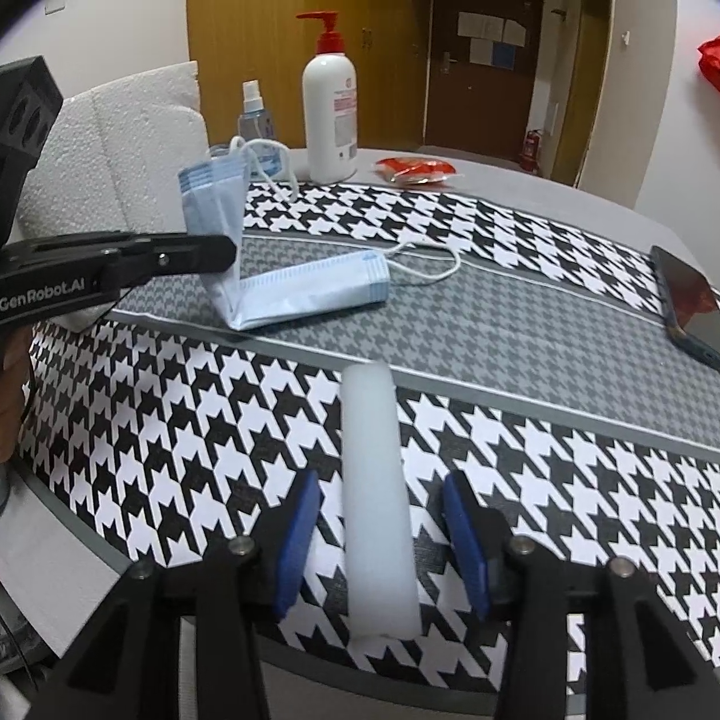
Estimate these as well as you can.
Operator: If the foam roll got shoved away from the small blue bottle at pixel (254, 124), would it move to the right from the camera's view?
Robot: Yes
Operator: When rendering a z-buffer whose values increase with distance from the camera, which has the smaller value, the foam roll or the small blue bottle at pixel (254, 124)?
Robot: The foam roll
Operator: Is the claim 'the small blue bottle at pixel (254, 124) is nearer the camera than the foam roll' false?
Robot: Yes
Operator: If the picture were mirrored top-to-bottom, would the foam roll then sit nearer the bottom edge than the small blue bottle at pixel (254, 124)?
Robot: No
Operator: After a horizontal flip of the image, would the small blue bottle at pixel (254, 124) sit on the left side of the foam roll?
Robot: No
